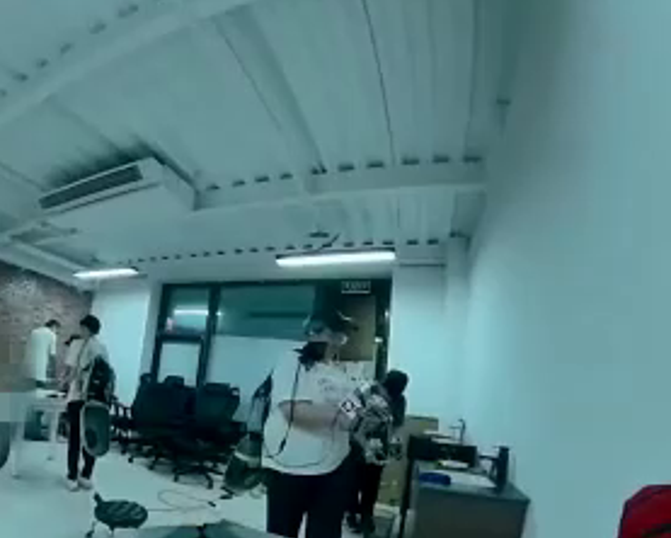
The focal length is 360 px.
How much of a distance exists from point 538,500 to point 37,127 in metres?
3.76

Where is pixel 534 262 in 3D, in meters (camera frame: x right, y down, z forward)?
(0.954, -0.054, 1.814)

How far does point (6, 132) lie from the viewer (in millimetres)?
2155

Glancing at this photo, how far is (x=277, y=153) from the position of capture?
9.397 ft

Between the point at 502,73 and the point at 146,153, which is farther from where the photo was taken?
the point at 146,153

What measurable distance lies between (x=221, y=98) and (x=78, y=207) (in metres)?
1.65

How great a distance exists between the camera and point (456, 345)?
3561 mm

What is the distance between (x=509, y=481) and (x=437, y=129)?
215.2 cm

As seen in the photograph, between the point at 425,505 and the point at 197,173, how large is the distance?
2.91 meters

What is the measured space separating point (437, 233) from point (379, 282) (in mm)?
821

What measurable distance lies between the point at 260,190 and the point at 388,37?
64.25 inches

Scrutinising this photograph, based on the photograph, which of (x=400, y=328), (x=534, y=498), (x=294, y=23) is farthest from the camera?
(x=400, y=328)

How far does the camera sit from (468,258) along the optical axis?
3771mm

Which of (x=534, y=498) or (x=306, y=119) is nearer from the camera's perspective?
(x=534, y=498)

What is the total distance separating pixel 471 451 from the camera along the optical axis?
7.622 ft

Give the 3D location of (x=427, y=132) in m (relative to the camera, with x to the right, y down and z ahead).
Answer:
(0.650, -0.936, 2.647)

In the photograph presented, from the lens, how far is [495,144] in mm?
2582

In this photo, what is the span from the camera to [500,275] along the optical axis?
247.3 cm

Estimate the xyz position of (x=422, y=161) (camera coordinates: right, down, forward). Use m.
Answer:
(0.673, -0.816, 2.949)

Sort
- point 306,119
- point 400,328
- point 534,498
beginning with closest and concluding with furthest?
point 534,498
point 306,119
point 400,328

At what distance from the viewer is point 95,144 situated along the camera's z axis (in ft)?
8.31

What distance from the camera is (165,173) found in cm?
268.1

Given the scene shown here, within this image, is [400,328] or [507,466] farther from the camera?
[400,328]
